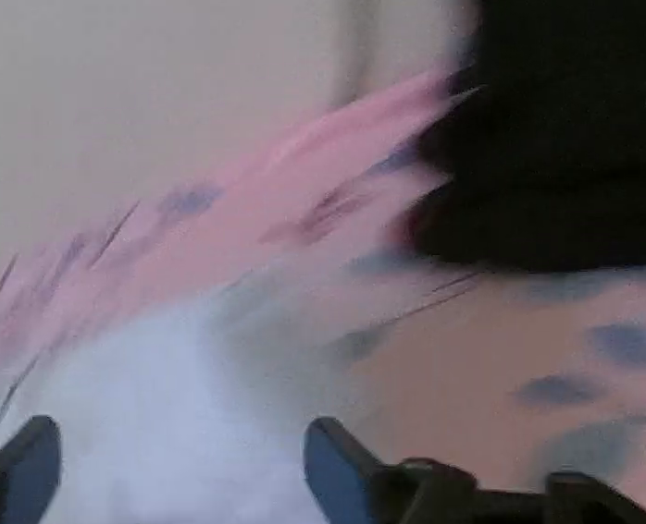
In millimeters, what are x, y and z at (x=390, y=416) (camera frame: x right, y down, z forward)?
(26, 58, 256)

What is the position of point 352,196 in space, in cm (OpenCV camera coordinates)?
(1.9, -4.2, 43.8)

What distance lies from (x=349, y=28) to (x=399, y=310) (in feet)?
0.872

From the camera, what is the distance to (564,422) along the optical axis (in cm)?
21.6

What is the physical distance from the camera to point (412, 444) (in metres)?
0.239

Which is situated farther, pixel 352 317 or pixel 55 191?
pixel 55 191

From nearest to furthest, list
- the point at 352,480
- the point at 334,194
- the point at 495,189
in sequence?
the point at 352,480 < the point at 495,189 < the point at 334,194

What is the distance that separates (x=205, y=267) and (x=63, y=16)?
24.2 centimetres

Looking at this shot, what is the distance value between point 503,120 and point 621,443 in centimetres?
16.9

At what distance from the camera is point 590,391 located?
0.221 m

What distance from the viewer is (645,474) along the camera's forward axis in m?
0.185

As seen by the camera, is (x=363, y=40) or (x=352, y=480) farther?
(x=363, y=40)

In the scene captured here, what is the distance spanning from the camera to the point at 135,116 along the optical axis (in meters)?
0.542

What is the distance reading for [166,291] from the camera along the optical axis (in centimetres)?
44.4

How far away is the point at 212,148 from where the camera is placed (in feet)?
1.823

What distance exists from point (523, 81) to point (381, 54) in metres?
0.206

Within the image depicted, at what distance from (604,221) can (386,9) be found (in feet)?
0.934

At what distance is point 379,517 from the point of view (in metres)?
0.097

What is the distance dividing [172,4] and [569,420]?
1.364ft

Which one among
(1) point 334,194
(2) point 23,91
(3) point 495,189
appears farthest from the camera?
(2) point 23,91

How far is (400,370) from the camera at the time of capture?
0.904 feet

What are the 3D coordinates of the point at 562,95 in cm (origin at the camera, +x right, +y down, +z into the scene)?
(10.9, -7.3, 28.9)
